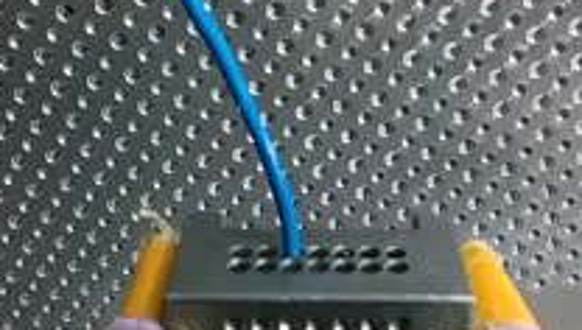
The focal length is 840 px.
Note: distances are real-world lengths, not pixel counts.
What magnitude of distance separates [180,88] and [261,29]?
0.175ft

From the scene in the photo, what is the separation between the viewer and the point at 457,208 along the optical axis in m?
0.47

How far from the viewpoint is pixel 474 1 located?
396 mm

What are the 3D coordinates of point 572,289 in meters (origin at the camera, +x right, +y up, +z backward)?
(0.170, -0.075, -0.508)

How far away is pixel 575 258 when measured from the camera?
493 millimetres

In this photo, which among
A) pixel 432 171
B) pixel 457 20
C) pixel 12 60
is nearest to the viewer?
pixel 457 20

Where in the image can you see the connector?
[320, 286]

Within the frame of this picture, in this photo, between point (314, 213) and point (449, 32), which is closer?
point (449, 32)

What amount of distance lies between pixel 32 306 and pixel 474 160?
0.29 metres

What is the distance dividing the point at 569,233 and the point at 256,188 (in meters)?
0.18

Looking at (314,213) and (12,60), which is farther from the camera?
(314,213)

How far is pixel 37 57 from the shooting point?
42.6 centimetres

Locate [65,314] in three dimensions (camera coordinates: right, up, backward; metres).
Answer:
(-0.142, -0.094, -0.539)

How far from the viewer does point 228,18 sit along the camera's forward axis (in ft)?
1.33

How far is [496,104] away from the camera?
430mm

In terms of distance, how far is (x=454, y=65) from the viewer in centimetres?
41.8

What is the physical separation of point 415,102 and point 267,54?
0.08 meters

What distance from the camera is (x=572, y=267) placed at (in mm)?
497
